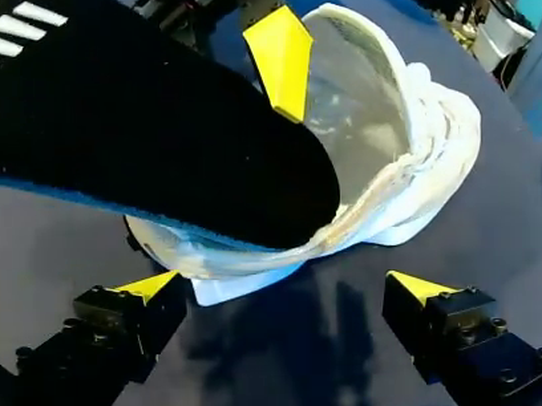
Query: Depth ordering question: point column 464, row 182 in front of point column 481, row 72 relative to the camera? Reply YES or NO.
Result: YES
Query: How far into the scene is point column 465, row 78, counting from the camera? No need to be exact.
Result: 11 in
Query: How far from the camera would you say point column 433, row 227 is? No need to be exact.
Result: 8 in
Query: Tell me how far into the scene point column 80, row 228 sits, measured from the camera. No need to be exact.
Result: 9 in
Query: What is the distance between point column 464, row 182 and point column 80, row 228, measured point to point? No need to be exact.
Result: 14 in
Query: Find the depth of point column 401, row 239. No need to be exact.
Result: 8 in
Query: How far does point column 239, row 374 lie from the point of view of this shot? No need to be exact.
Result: 7 in
